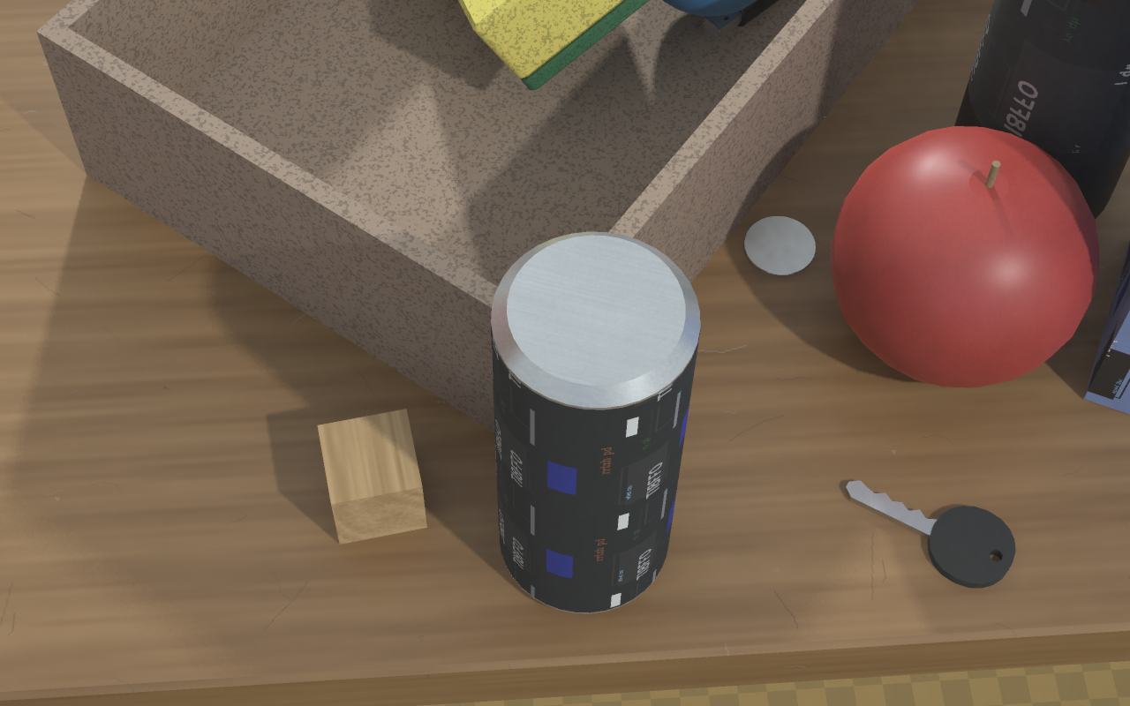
In this image, which is closer: the key seen at column 951, row 537 or the can seen at column 590, row 416?

can

What depth does the camera see the spot at pixel column 279, row 214 at? (Unit: metres) Roughly is fine.

0.56

The spot at pixel column 632, row 309 and the spot at pixel column 943, row 569: which of them is farther from the lens?

spot at pixel column 943, row 569

What's the z-distance of the cube seen at column 372, row 476 from the camera? (Unit: metres) Roughly is fine.

0.54

Report the point-to-point distance between the coin seen at column 779, row 246 and the cube seen at column 372, row 476. (Unit: metres) Roughly is fine.

0.17

Give the 3D distance separating the can seen at column 590, row 416 and the key seen at column 951, row 537. (Unit: metres) Roughly is fine.

0.17

the camera and the coin seen at column 779, row 246 less than 0.3 m apart? True or false?

False.

How far off is the spot at pixel column 24, row 100 from whoever took this picture? (Unit: metres) Roughly is fine.

0.65

